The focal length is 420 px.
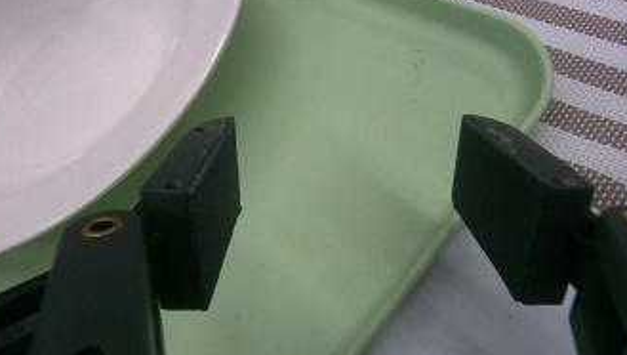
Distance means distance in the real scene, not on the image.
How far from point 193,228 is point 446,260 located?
84 millimetres

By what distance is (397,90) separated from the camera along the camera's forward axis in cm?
16.1

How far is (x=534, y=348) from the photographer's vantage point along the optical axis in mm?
111

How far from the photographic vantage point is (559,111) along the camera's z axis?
14.3cm

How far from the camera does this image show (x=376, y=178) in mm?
145

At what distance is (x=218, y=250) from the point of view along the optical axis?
0.284 feet

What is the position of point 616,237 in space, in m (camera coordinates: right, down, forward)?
(0.048, 0.009, 0.065)

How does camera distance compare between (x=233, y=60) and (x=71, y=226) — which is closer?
(x=71, y=226)

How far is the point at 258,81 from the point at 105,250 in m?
0.13

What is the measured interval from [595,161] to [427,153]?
0.05 metres

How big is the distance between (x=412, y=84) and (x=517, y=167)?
0.09 metres

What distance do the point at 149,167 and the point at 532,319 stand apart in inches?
5.91

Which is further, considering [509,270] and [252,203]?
[252,203]

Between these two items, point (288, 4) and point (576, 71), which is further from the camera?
point (288, 4)

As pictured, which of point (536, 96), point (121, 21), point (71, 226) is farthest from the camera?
point (121, 21)

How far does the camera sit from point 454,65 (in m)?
0.16

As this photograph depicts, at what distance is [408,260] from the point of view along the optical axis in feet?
0.42

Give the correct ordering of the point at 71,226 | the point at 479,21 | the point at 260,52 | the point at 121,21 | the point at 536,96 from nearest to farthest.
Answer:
the point at 71,226, the point at 536,96, the point at 479,21, the point at 260,52, the point at 121,21

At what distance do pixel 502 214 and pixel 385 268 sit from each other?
0.05 meters

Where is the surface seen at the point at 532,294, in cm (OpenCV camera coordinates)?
(4.2, 2.2, 8.0)

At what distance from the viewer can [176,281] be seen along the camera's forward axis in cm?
7.8

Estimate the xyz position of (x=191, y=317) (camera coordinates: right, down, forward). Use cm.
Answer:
(-4.0, 4.6, 13.9)

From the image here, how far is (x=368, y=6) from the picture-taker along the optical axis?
0.617ft
